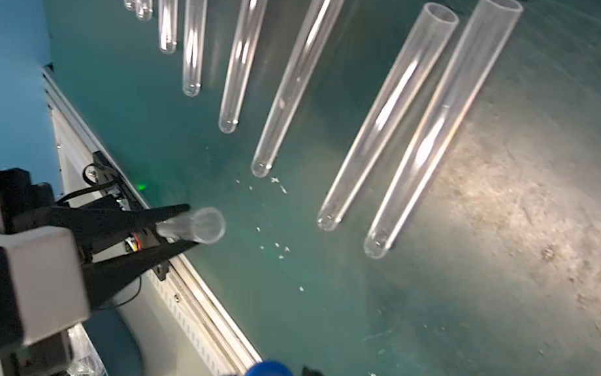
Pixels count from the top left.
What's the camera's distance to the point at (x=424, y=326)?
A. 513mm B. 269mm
B. 269mm
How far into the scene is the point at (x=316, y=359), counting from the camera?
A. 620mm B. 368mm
B. 368mm
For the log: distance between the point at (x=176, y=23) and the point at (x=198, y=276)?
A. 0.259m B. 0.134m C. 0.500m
A. 0.259m
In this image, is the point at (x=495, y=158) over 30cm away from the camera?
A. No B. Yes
A. No
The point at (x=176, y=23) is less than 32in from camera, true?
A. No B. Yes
B. Yes
